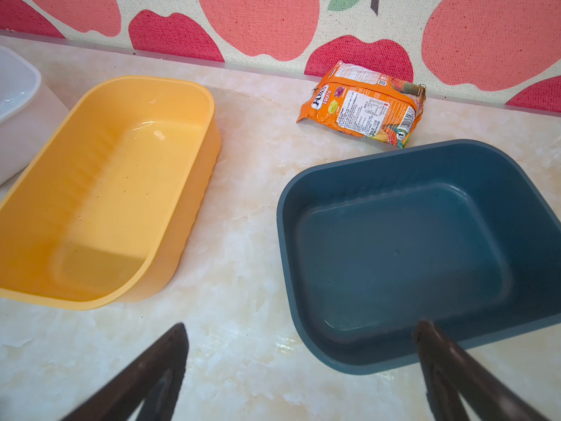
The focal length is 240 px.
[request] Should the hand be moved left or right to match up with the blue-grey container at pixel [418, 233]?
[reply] Right
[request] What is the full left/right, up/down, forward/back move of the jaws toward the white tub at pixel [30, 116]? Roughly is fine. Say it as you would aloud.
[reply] Thirteen inches to the left, two inches up, ten inches forward
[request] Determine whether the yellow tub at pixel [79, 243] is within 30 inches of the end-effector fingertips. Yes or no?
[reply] Yes
